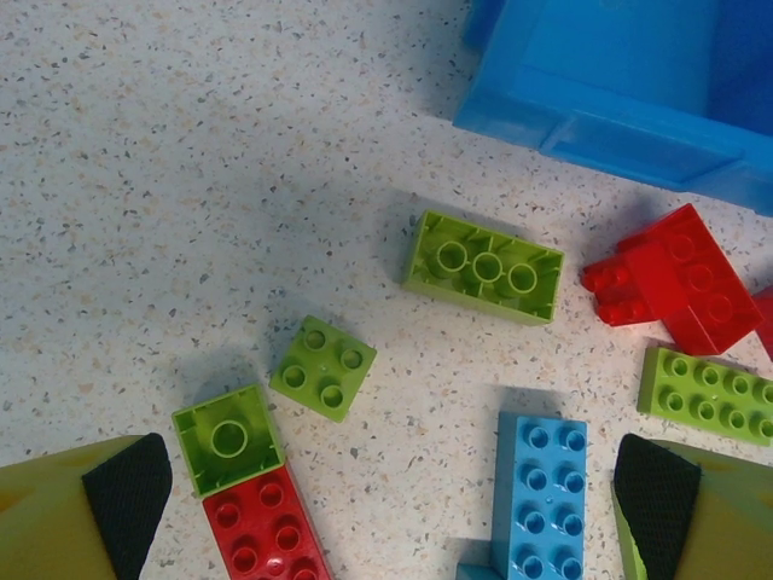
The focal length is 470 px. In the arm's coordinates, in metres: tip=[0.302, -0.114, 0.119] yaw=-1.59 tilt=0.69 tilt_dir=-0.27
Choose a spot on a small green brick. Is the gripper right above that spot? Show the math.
Small green brick: pixel (320, 373)
Where the gripper would land: (347, 422)
Error right in the picture ≈ -0.011 m
Error up in the picture ≈ 0.018 m
Picture right, in the arm's axes = (cos(yaw), sin(yaw)) = (cos(-1.59), sin(-1.59)) = (-0.019, -1.000)
Picture up, in the arm's axes = (-sin(yaw), cos(yaw)) = (1.000, -0.019)
Move = error right × picture right + error up × picture up = -0.011 × (-0.019, -1.000) + 0.018 × (1.000, -0.019) = (0.018, 0.011) m
Goal = tip + move = (0.302, -0.114) + (0.018, 0.011) = (0.320, -0.103) m
Distance to move = √(0.018² + 0.011²) = 0.021 m
Lined up (within 0.02 m)? 0.021 ≥ 0.02, so no
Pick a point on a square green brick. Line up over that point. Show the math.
Square green brick: pixel (230, 440)
Where the gripper would land: (347, 422)
Error right in the picture ≈ -0.044 m
Error up in the picture ≈ -0.006 m
Picture right, in the arm's axes = (cos(yaw), sin(yaw)) = (cos(-1.59), sin(-1.59)) = (-0.019, -1.000)
Picture up, in the arm's axes = (-sin(yaw), cos(yaw)) = (1.000, -0.019)
Move = error right × picture right + error up × picture up = -0.044 × (-0.019, -1.000) + (-0.006) × (1.000, -0.019) = (-0.005, 0.044) m
Goal = tip + move = (0.302, -0.114) + (-0.005, 0.044) = (0.297, -0.070) m
Distance to move = √((-0.005)² + 0.044²) = 0.044 m
Lined up to begin with (within 0.02 m)? 0.044 ≥ 0.02, so no
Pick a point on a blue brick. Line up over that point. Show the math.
Blue brick: pixel (538, 526)
Where the gripper would land: (347, 422)
Error right in the picture ≈ 0.075 m
Error up in the picture ≈ -0.041 m
Picture right, in the arm's axes = (cos(yaw), sin(yaw)) = (cos(-1.59), sin(-1.59)) = (-0.019, -1.000)
Picture up, in the arm's axes = (-sin(yaw), cos(yaw)) = (1.000, -0.019)
Move = error right × picture right + error up × picture up = 0.075 × (-0.019, -1.000) + (-0.041) × (1.000, -0.019) = (-0.042, -0.074) m
Goal = tip + move = (0.302, -0.114) + (-0.042, -0.074) = (0.260, -0.188) m
Distance to move = √((-0.042)² + (-0.074)²) = 0.085 m
Lined up to begin with (within 0.02 m)? 0.085 ≥ 0.02, so no
